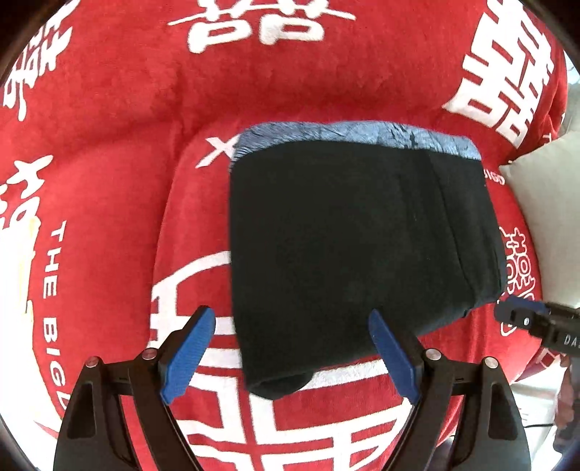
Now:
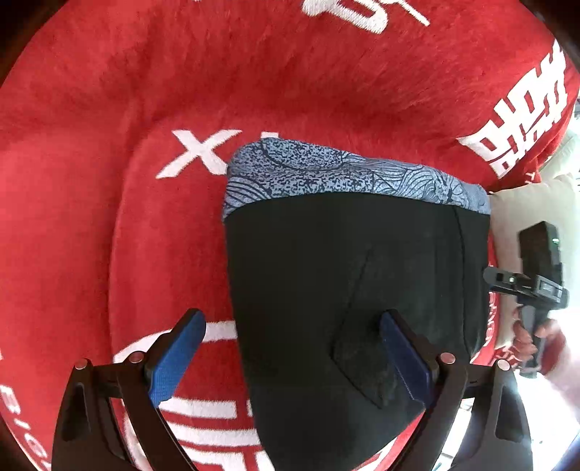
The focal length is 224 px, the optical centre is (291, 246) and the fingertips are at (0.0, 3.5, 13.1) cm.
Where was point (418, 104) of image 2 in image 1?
[384, 81]
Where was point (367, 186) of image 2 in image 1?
[315, 135]
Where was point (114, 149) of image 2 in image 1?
[166, 155]
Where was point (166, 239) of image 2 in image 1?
[201, 207]
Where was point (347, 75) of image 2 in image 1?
[314, 76]
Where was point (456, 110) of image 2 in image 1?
[423, 78]
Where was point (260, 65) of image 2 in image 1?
[253, 85]
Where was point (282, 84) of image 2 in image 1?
[272, 95]
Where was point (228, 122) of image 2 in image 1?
[243, 127]
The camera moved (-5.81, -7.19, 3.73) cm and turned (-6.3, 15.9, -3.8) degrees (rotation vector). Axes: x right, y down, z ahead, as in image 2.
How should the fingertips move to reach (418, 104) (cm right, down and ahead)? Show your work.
In image 1: (384, 81)
Lens distortion: noticeable, but triangulation still works here
Corrected for the turn = (384, 81) rotated by (6.3, -15.9, 3.8) degrees = (333, 60)
Shift in x = 333 - 418 = -85 px
Pixels from centre = 333 - 291 = 42 px
Depth = (focal length * move right - pixels from centre * move ahead) / shift = (224 * (-5.81) - 42 * 3.73) / (-85) = (-1301.44 - 156.66) / (-85) = -1458.1 / (-85) = 17.2 cm
Right of the camera ≈ 13.3 cm
Down from the camera ≈ -15.0 cm
From the fingertips = (right, down, depth) - fingertips = (13.3, -15.0, 17.2) - (0.0, 3.5, 13.1) = (13.3, -18.5, 4.1) cm
Between the fingers? no
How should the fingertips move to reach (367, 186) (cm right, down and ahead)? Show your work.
In image 1: (315, 135)
Lens distortion: small
Corrected for the turn = (315, 135) rotated by (6.3, -15.9, 3.8) degrees = (261, 102)
Shift in x = 261 - 367 = -106 px
Pixels from centre = 261 - 291 = -30 px
Depth = (focal length * move right - pixels from centre * move ahead) / shift = (224 * (-5.81) - (-30) * 3.73) / (-106) = (-1301.44 - (-111.9)) / (-106) = -1189.54 / (-106) = 11.2 cm
Right of the camera ≈ 4.1 cm
Down from the camera ≈ -3.3 cm
From the fingertips = (right, down, depth) - fingertips = (4.1, -3.3, 11.2) - (0.0, 3.5, 13.1) = (4.1, -6.8, -1.9) cm
Between the fingers? no
